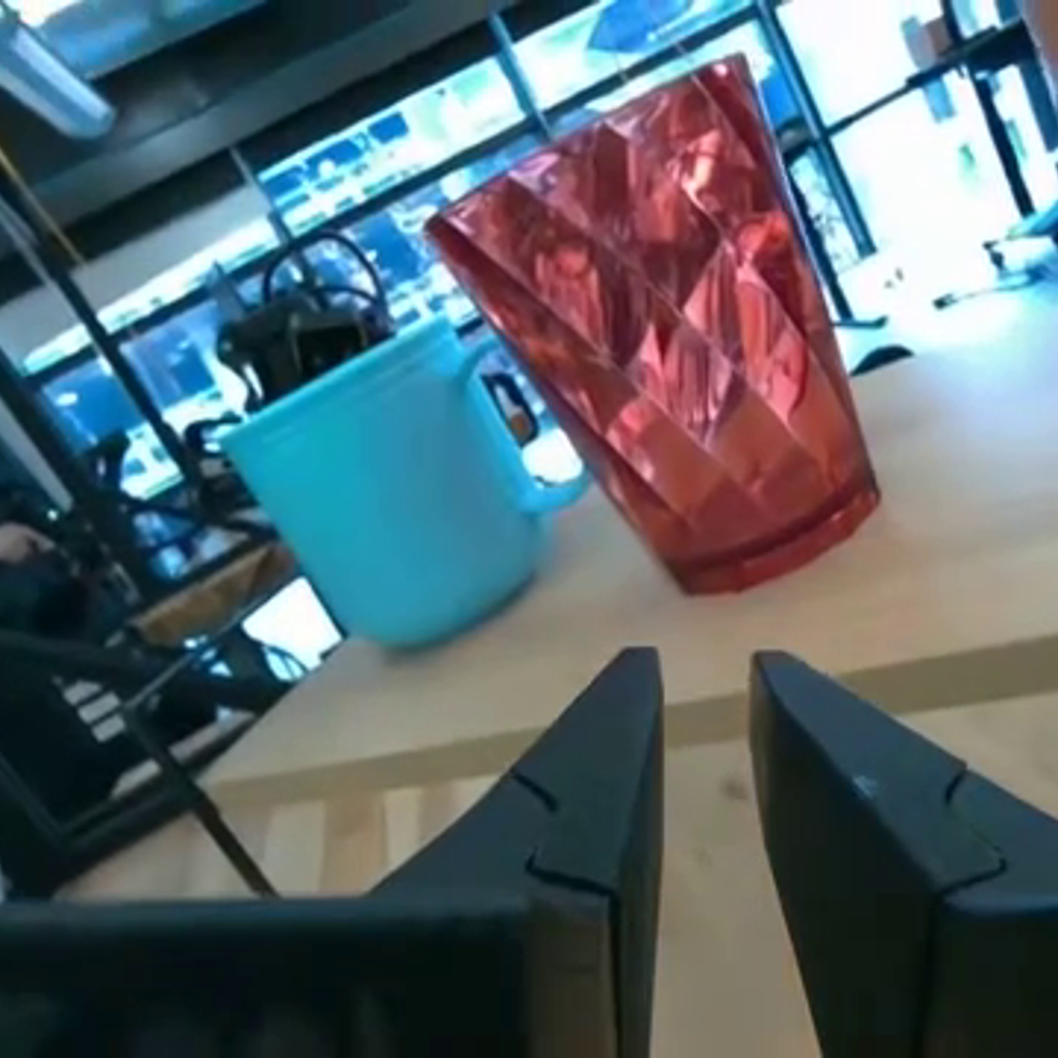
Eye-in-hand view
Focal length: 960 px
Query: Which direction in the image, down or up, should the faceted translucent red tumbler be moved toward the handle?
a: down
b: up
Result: a
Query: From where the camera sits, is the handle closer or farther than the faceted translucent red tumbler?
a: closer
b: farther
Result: b
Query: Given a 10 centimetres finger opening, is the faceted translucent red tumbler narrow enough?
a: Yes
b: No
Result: a
